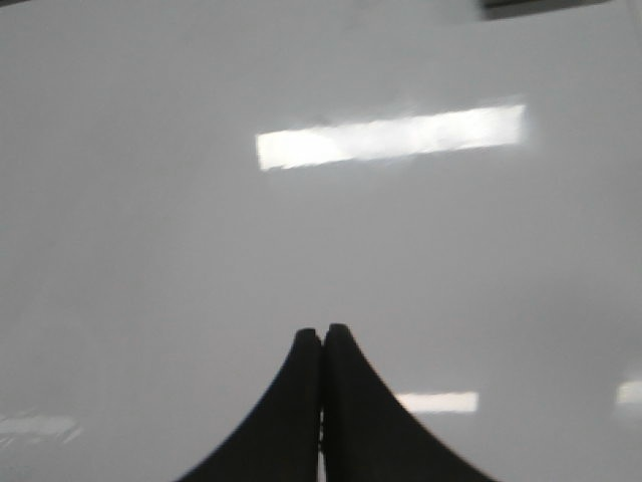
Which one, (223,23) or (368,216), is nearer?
(368,216)

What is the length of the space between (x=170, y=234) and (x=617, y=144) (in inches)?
13.98

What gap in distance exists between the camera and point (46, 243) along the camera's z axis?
0.410 m

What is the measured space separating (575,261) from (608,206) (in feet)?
0.164

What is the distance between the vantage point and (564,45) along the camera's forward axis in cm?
40.6

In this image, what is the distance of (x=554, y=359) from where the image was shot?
1.093ft

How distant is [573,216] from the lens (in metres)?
0.362

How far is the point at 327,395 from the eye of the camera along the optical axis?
91mm

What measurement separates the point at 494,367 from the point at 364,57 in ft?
0.890

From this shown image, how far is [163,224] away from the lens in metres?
0.403

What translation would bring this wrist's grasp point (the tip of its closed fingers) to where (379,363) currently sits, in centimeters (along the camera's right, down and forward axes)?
(3.8, 6.1, 22.6)

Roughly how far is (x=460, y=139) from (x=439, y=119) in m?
0.024

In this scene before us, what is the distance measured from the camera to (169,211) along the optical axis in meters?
0.406

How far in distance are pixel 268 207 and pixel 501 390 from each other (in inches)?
8.51

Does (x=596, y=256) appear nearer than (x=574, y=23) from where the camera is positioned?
Yes

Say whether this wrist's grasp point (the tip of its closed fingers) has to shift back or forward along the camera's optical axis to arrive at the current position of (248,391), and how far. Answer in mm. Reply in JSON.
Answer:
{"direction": "forward", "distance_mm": 230}

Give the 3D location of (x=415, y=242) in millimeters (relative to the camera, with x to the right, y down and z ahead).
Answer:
(69, 9, 372)

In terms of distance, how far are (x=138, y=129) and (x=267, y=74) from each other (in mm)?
124

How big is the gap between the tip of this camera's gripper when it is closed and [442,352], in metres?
0.245

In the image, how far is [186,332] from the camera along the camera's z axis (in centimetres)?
36.8

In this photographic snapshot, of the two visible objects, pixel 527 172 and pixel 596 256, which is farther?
pixel 527 172

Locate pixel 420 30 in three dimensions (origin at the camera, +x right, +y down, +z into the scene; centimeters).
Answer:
(8.3, -17.3, 42.8)

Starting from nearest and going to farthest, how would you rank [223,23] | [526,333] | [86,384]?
[526,333] → [86,384] → [223,23]

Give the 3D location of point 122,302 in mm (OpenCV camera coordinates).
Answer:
(-157, 56, 383)

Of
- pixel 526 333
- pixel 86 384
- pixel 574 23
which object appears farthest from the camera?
pixel 574 23

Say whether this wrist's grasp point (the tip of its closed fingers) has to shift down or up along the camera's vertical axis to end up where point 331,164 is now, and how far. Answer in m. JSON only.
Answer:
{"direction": "up", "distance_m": 0.086}

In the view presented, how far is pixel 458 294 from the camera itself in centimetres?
35.5
